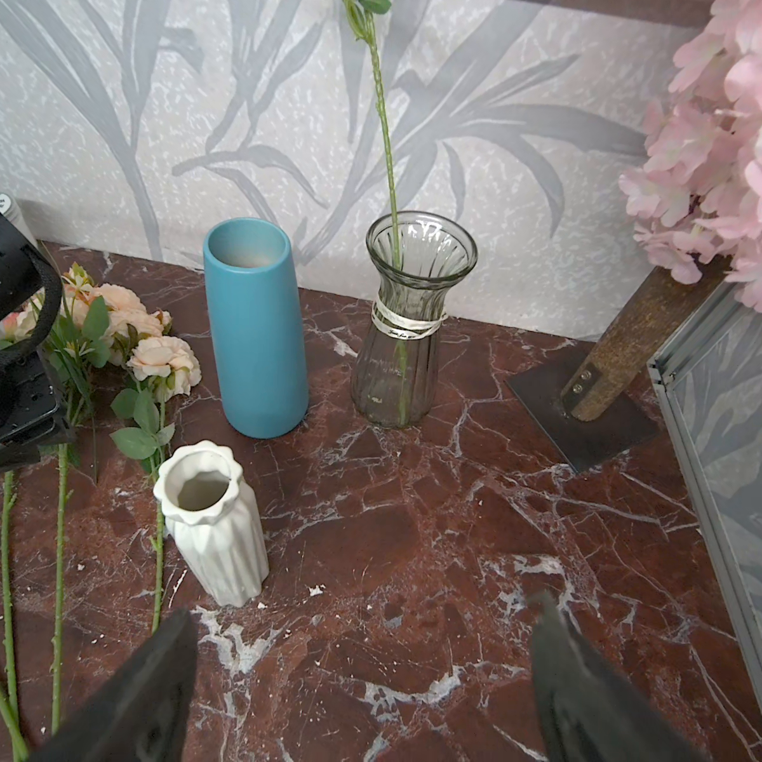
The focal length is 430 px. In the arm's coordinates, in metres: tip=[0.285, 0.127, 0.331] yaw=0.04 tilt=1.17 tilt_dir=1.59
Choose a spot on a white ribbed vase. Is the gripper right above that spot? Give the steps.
White ribbed vase: pixel (215, 528)
Spot straight below the gripper: (345, 736)
Error right in the picture ≈ -0.089 m
Error up in the picture ≈ 0.089 m
Picture right, in the arm's axes = (cos(yaw), sin(yaw)) = (cos(0.04), sin(0.04)) = (0.999, 0.040)
Picture up, in the arm's axes = (-sin(yaw), cos(yaw)) = (-0.040, 0.999)
Move = error right × picture right + error up × picture up = -0.089 × (0.999, 0.040) + 0.089 × (-0.040, 0.999) = (-0.092, 0.085) m
New position = tip + move = (0.285, 0.127) + (-0.092, 0.085) = (0.193, 0.212) m
Distance to move = √((-0.092)² + 0.085²) = 0.125 m
Lined up (within 0.02 m)? 0.125 ≥ 0.02, so no
